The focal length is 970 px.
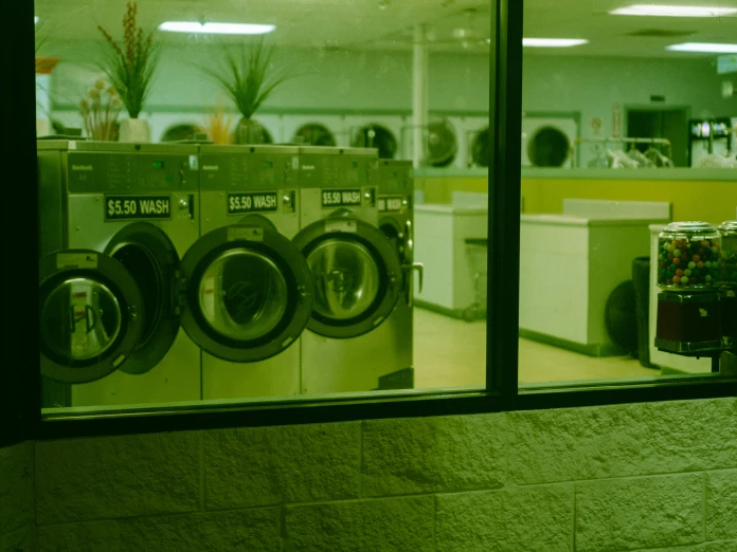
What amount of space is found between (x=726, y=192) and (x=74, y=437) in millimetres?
4257

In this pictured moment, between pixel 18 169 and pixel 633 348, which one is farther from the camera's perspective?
pixel 633 348

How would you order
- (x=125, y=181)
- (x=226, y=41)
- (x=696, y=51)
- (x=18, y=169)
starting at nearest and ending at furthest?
(x=18, y=169) < (x=125, y=181) < (x=226, y=41) < (x=696, y=51)

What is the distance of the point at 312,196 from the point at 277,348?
0.88m

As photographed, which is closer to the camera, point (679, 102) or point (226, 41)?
point (226, 41)

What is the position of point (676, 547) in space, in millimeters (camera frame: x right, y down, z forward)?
(1016, 898, 3209)

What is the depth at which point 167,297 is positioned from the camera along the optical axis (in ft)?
12.6

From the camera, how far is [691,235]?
11.2ft

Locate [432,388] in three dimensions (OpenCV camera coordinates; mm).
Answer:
(200, 353, 3035)

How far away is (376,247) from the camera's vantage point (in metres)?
4.79

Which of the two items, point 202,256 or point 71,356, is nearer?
point 71,356

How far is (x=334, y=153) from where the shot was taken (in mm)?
4656

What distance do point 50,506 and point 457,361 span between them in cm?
296

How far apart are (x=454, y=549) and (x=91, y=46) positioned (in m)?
2.52

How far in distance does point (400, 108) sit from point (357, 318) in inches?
355

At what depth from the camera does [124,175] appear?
146 inches

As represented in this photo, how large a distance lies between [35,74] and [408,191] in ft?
10.7

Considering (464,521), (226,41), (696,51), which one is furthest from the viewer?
(696,51)

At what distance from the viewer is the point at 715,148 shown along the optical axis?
6903 millimetres

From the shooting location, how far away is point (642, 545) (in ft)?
10.4

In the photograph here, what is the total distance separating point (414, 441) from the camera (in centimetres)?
294

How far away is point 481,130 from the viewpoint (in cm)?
1394

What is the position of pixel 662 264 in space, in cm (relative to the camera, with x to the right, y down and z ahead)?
(105, -4, 346)
